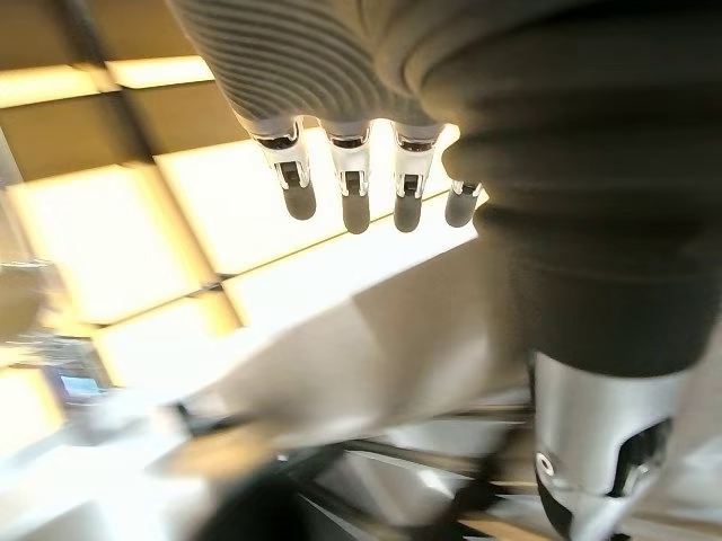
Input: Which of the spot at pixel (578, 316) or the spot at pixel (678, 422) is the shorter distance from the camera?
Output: spot at pixel (578, 316)
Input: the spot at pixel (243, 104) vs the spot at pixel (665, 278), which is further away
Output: spot at pixel (243, 104)
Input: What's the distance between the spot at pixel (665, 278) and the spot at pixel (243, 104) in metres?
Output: 0.090
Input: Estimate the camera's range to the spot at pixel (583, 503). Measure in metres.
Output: 0.075
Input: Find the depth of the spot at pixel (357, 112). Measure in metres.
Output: 0.081
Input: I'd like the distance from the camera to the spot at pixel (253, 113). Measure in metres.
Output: 0.086
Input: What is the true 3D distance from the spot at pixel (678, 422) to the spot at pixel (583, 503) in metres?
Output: 0.089
